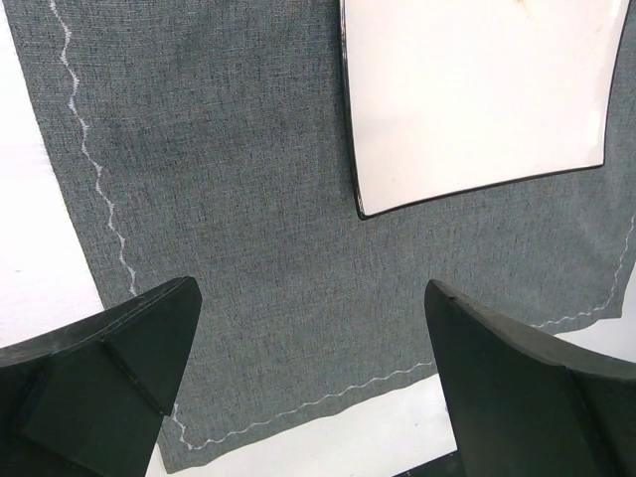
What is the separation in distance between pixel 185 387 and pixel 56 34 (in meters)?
0.227

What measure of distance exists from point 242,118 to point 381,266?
14.7cm

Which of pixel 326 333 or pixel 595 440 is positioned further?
pixel 326 333

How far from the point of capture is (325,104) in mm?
230

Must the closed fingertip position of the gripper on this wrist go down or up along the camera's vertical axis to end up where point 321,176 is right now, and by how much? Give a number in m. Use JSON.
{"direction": "up", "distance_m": 0.058}

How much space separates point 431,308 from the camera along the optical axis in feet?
0.465

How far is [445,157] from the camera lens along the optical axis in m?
0.262

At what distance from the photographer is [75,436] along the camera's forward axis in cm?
7.8

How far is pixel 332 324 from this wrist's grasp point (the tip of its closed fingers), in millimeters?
160

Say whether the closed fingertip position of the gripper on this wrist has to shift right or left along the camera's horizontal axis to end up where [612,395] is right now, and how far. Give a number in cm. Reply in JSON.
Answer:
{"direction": "right", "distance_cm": 4.4}

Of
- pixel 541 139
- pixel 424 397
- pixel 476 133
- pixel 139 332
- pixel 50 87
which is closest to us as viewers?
pixel 139 332

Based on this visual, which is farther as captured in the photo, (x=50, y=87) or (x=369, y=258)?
(x=369, y=258)

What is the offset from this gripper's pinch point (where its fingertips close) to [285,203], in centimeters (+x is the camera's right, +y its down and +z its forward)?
(-1.9, -4.1, 9.8)

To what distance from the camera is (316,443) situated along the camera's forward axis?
357 mm

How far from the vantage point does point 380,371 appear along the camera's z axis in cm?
34.5

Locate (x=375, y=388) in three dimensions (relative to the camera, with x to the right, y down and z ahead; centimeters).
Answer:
(4.8, 13.2, 35.2)

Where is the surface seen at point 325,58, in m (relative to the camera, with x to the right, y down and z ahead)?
(0.002, -0.104, 0.219)

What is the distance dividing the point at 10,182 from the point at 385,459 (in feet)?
1.326

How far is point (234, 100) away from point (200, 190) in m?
0.054

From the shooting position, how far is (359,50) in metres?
0.218

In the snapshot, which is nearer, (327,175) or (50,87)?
(50,87)

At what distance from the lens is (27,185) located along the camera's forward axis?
0.196 metres

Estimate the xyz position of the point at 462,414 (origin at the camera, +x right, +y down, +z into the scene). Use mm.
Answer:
(40, 49, 110)

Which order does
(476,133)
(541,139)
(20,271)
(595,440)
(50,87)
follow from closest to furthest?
(595,440), (50,87), (20,271), (476,133), (541,139)

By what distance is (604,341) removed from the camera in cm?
45.7

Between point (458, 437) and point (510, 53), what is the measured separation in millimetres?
244

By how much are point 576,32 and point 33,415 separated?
13.63 inches
